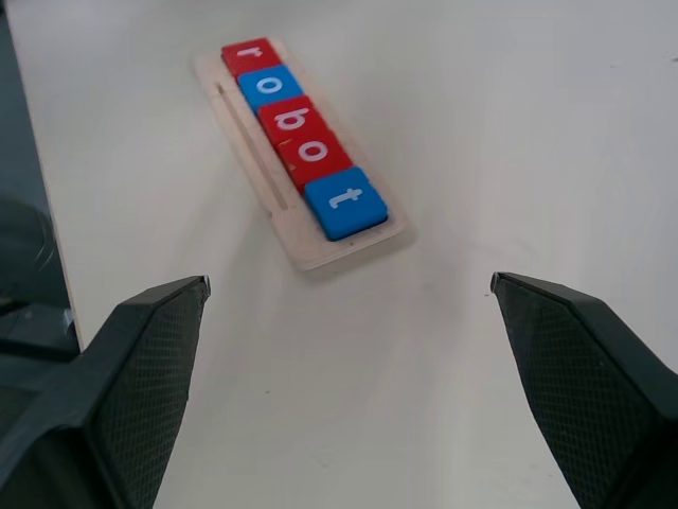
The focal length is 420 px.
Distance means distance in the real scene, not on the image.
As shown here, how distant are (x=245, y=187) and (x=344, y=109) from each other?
0.083 meters

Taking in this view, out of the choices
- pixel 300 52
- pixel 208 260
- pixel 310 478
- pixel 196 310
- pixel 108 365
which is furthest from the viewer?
pixel 300 52

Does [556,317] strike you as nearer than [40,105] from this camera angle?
Yes

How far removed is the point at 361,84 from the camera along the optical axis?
27.3cm

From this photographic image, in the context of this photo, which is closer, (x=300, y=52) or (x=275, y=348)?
(x=275, y=348)

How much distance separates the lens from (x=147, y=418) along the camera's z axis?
6.8 cm

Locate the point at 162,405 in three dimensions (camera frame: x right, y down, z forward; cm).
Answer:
(-3.0, 2.7, 7.4)

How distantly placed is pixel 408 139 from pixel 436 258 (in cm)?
8.2

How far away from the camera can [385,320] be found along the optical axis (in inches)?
7.23

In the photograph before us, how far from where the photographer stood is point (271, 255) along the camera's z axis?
0.201m

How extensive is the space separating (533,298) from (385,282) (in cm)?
10.9

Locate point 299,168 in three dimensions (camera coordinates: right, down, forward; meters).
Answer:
(-0.018, -0.047, 0.227)

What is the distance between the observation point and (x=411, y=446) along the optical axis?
6.07 inches

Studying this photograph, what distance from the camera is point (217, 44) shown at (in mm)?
296

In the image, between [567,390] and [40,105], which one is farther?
[40,105]

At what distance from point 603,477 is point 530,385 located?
24 millimetres

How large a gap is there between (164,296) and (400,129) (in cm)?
20.2

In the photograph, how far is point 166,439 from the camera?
7.6 centimetres

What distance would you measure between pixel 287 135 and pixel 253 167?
0.092 feet

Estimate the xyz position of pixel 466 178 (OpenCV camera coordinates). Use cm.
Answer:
(7.3, -4.2, 22.9)

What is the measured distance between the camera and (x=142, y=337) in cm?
6.8

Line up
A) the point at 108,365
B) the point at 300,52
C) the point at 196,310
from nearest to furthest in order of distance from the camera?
the point at 108,365, the point at 196,310, the point at 300,52

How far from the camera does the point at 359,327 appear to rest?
7.16 inches
